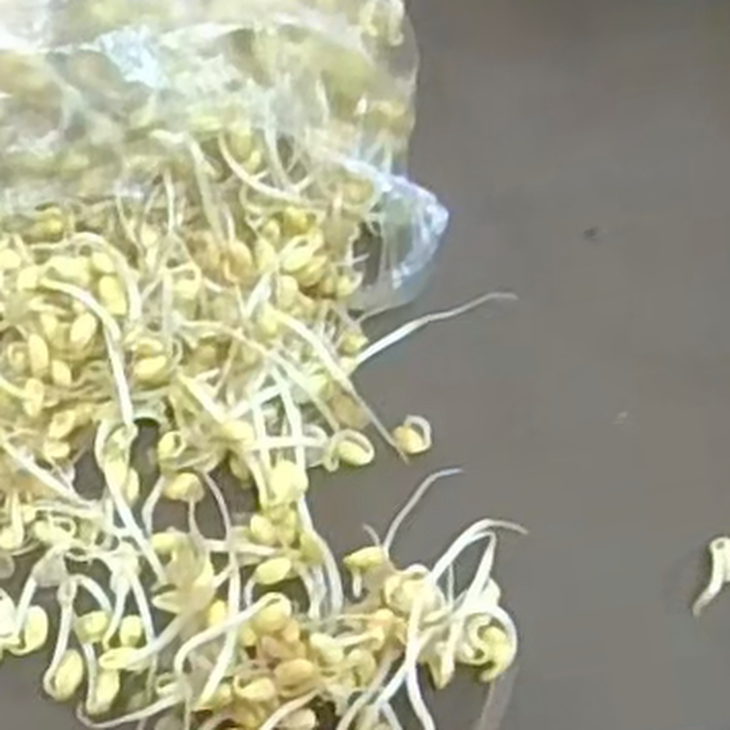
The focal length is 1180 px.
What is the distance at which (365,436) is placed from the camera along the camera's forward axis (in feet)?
1.226

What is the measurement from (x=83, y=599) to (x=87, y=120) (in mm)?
145

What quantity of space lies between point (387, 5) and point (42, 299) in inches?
5.89

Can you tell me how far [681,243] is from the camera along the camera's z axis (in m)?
0.418

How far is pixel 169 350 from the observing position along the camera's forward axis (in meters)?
0.361

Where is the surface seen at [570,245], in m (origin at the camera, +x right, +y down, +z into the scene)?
(0.072, -0.041, 0.422)

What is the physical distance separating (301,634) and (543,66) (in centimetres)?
25.8

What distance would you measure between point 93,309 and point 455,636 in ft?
0.478

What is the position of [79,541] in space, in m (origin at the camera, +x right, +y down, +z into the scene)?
(-0.085, 0.053, 0.347)

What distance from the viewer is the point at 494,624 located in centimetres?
33.7

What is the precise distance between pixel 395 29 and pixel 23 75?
4.79 inches

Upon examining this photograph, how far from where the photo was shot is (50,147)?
37.0 cm

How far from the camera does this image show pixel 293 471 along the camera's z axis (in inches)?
14.07

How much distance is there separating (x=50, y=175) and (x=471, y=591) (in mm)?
182

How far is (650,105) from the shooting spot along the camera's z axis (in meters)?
0.469

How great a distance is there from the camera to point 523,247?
0.425 m

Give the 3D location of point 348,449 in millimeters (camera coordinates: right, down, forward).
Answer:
(-5, 27, 372)

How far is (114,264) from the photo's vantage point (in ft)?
1.188
